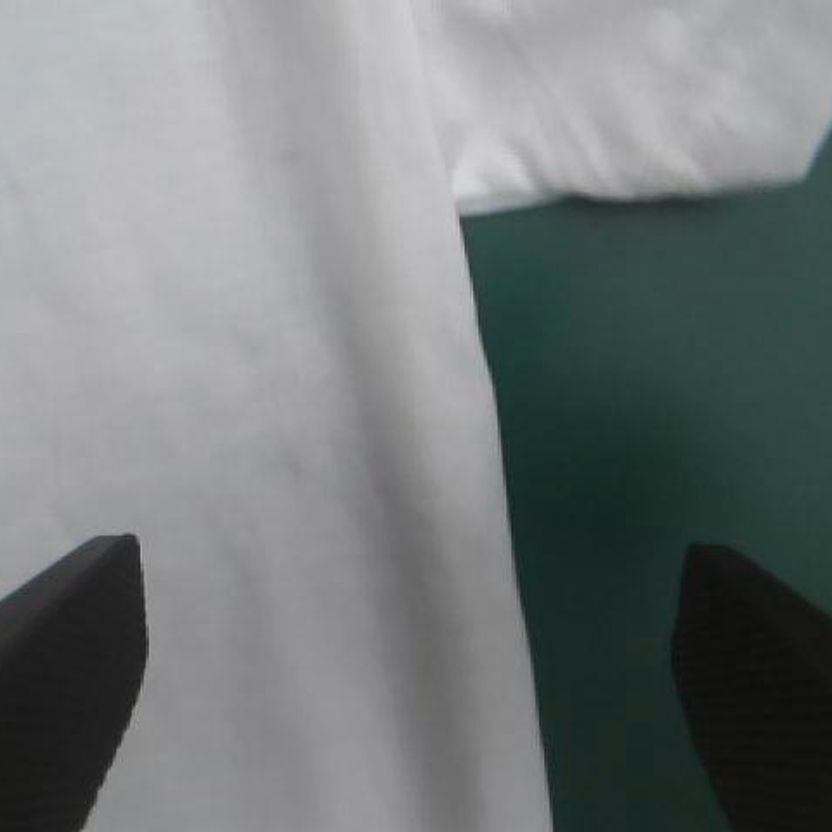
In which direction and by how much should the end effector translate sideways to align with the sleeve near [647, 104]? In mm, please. right: 44
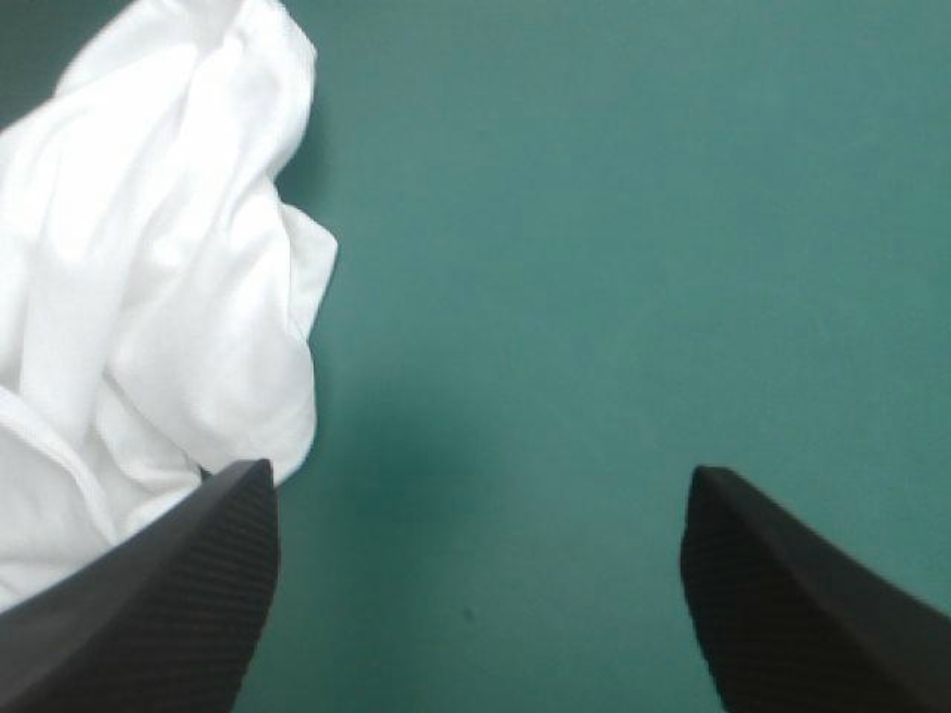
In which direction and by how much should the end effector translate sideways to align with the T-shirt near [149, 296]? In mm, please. left: 122
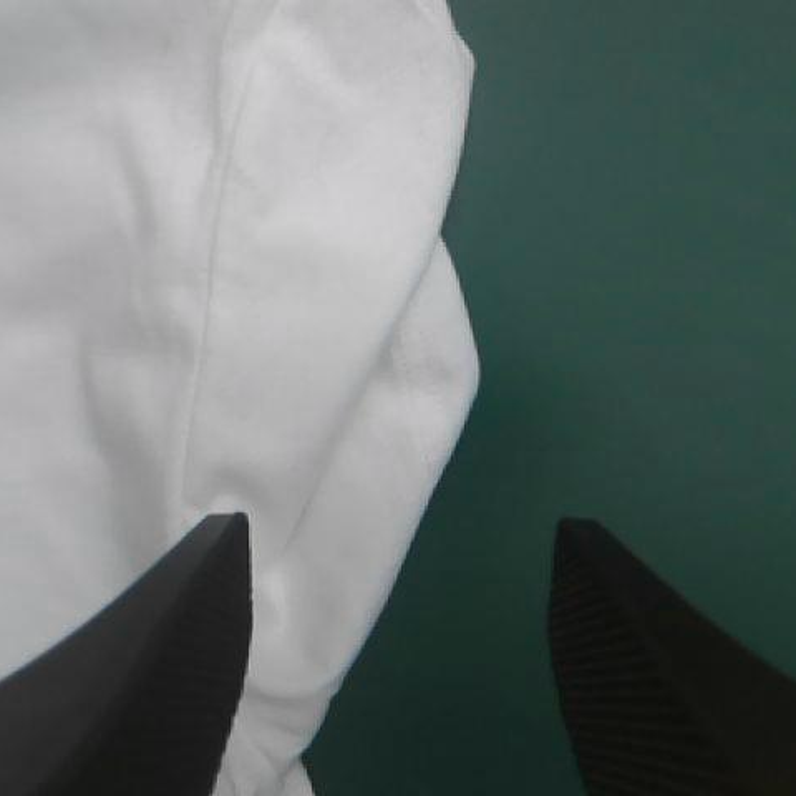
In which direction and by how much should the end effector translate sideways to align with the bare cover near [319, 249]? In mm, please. left: 20
